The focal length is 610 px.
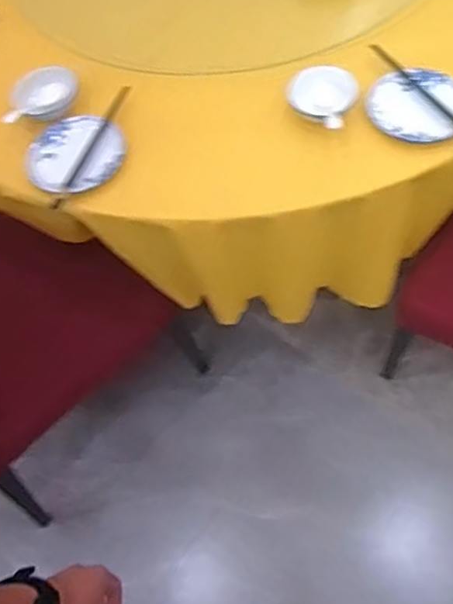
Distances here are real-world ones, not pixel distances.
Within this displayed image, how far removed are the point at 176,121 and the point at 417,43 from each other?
0.456 m

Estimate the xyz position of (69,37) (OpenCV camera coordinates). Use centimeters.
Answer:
(-34.7, -58.5, 129.7)

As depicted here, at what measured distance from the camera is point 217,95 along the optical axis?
3.290 ft

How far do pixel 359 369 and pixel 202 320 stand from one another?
40.8 cm

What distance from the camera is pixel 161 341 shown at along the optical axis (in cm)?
156.1

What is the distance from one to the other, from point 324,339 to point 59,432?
26.72 inches

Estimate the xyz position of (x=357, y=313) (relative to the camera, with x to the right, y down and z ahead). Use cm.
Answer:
(33.3, 2.3, 155.8)

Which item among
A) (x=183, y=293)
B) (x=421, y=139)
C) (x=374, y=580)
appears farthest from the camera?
(x=374, y=580)

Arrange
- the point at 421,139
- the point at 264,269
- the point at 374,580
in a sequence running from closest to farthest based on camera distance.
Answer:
the point at 421,139 → the point at 264,269 → the point at 374,580

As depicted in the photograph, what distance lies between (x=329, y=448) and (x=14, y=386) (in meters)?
0.751

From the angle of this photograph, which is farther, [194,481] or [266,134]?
[194,481]

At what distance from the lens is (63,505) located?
150.5 cm

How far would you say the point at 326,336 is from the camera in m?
1.557

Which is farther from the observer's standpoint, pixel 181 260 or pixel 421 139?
pixel 181 260

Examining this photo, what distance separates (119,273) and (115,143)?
14.08 inches

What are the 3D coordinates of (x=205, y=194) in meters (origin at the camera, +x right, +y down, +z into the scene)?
(-0.034, -0.182, 1.010)

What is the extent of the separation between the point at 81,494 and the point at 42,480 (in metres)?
0.099

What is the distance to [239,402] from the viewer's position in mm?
1559

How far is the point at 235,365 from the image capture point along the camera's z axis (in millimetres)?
1573

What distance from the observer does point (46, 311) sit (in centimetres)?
126.9

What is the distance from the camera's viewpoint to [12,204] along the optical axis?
1.106 metres

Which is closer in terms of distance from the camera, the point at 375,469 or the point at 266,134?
the point at 266,134

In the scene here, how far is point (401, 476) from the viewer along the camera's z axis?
1503 millimetres
